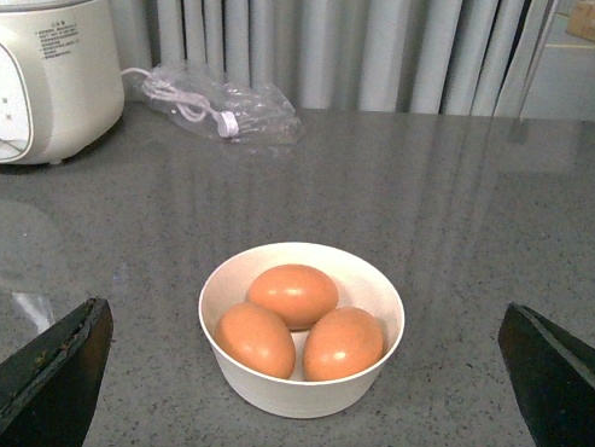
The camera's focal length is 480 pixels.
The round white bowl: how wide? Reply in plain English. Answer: Around 11.6 centimetres across.
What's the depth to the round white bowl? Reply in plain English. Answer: The depth is 24.7 centimetres.
